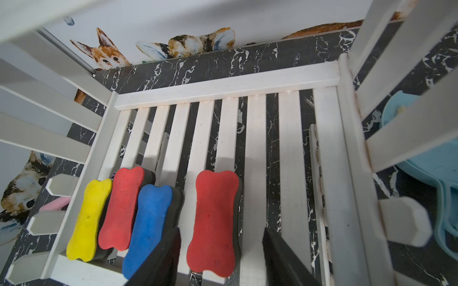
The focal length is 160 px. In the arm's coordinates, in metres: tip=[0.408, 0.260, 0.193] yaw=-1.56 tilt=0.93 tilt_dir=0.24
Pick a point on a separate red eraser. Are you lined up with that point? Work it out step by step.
Separate red eraser: at (213, 252)
Spot straight below the gripper: (232, 234)
Offset right in the picture ≈ -0.014 m
Offset up in the picture ≈ -0.012 m
Picture right, in the arm's axes = (cos(yaw), sin(yaw)) = (cos(-1.56), sin(-1.56)) = (0.011, -1.000)
Picture up, in the arm's axes = (-sin(yaw), cos(yaw)) = (1.000, 0.011)
Move = offset right · picture right + offset up · picture up = -0.014 · (0.011, -1.000) + (-0.012) · (1.000, 0.011) = (-0.012, 0.014) m
New position = tip + move = (0.408, 0.260) + (-0.012, 0.014) = (0.396, 0.274) m
Distance to move = √((-0.012)² + 0.014²) = 0.018 m
Lined up (within 0.02 m)? 0.018 < 0.02, so yes
